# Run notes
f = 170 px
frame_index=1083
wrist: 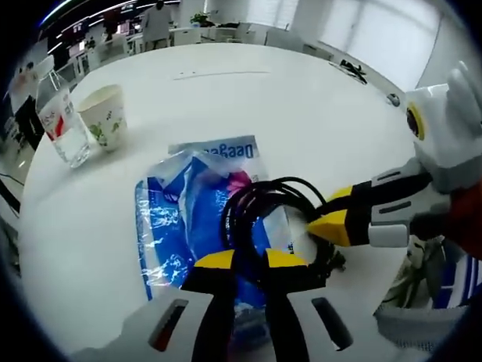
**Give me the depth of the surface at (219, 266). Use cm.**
8.5 centimeters

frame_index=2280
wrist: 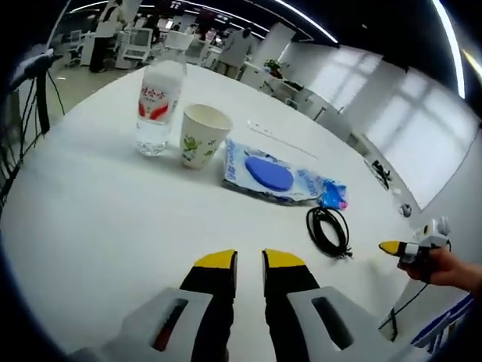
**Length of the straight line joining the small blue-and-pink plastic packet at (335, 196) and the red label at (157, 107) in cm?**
43.3 centimeters

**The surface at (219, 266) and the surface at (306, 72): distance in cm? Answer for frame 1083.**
72.4 centimeters

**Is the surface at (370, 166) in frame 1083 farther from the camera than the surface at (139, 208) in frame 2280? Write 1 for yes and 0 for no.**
1

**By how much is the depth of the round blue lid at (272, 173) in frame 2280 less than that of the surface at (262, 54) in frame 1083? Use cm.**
29.6 centimeters

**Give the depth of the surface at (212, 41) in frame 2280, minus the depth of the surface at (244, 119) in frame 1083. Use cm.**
205.6 centimeters

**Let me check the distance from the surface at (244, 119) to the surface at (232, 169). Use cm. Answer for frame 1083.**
12.8 centimeters

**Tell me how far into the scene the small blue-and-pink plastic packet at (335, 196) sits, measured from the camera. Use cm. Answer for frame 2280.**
38.5 centimeters

